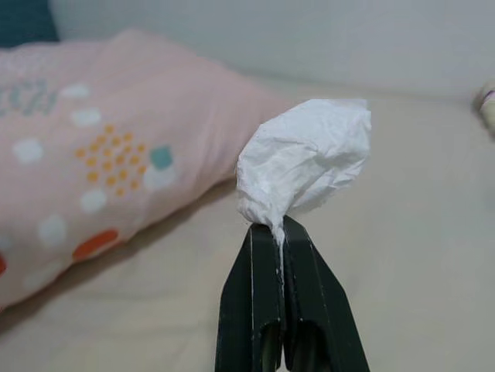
Prompt: How much jaw opening does the crumpled tissue require (millimeters)?
Response: 37

Prompt: I want to know how far the crumpled tissue is from the camera. [millimeters]
Response: 111

